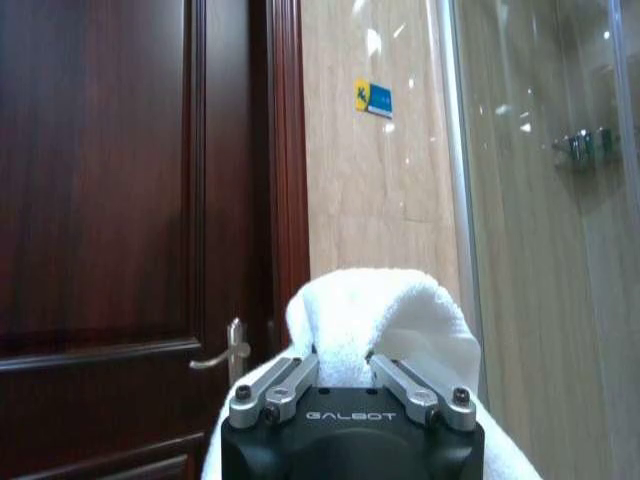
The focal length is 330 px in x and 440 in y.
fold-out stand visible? no
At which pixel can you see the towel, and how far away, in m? [376, 314], 0.201 m
